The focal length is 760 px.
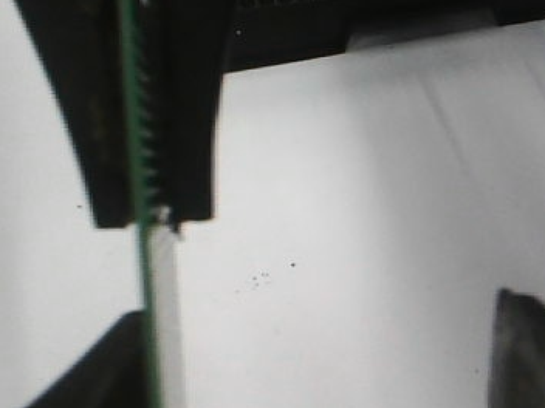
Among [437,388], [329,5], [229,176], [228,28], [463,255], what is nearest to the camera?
[228,28]

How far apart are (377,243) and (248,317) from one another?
6.3 centimetres

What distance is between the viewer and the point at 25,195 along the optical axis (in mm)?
334

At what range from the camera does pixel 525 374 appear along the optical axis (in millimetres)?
116

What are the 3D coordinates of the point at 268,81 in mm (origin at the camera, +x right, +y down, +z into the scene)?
(-2, -61, 374)

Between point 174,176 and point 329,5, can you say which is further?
point 329,5

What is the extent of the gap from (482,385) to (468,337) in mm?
19

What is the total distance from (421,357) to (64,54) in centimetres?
22.3

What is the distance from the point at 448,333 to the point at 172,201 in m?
0.210

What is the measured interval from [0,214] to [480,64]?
0.237 m

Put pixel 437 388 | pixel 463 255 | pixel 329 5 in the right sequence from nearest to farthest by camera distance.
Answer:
pixel 437 388 → pixel 463 255 → pixel 329 5

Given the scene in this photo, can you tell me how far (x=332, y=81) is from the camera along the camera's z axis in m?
0.373

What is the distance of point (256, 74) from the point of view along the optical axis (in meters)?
0.376

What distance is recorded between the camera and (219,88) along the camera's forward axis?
0.104 m

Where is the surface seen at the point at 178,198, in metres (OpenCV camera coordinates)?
(-0.013, -0.001, 0.111)

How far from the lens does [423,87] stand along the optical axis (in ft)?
1.217

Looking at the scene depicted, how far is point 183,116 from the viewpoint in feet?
0.347

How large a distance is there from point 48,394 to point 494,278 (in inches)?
9.78

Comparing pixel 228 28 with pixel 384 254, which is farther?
pixel 384 254

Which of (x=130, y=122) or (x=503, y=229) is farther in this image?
(x=503, y=229)

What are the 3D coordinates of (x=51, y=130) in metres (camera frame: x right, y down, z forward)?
(-0.101, -0.034, 0.355)

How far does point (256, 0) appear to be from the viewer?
35.8cm

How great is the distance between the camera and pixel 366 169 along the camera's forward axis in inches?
13.48
